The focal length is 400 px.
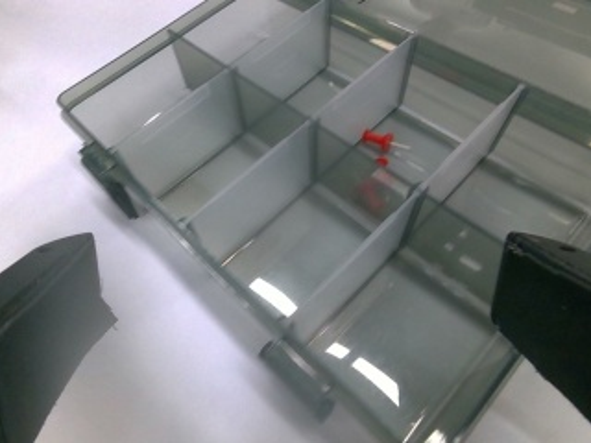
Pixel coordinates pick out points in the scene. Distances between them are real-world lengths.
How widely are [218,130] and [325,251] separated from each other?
7.8cm

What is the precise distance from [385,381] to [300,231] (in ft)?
0.222

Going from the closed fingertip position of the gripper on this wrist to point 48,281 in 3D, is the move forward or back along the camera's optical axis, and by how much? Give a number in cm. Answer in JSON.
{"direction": "back", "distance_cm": 4.6}

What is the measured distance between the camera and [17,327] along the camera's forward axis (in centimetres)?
5.7

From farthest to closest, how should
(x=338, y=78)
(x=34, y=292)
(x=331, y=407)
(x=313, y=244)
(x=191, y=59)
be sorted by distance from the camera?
(x=338, y=78)
(x=191, y=59)
(x=313, y=244)
(x=331, y=407)
(x=34, y=292)

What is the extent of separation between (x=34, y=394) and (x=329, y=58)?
208 mm

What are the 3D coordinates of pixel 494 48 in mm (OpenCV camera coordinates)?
(104, -92, 222)

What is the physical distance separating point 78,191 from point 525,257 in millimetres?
193

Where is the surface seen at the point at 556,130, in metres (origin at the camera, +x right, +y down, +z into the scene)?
(0.098, -0.035, 0.161)

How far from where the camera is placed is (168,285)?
0.167m

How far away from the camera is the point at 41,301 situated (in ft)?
0.208

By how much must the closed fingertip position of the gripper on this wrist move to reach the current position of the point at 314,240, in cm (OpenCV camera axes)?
(1.0, 0.2, 6.1)

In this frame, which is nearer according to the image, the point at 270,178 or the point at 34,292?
the point at 34,292

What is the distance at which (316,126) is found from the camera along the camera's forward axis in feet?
0.509

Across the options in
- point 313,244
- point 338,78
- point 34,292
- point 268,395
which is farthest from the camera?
point 338,78

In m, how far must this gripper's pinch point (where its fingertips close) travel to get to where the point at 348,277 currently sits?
0.031

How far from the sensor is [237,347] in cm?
15.2

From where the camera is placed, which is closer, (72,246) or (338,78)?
(72,246)

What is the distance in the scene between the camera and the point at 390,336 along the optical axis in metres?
0.152

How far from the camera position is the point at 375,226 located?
17.3 cm

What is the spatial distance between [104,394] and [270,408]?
0.064m

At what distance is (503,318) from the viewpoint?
3.35 inches

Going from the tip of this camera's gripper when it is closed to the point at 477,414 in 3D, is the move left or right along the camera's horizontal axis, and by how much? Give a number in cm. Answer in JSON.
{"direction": "right", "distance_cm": 4.6}

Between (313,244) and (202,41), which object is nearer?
(313,244)

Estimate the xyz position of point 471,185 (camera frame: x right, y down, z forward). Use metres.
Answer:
(0.076, -0.016, 0.183)

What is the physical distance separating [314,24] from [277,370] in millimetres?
160

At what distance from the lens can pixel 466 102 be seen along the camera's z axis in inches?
8.13
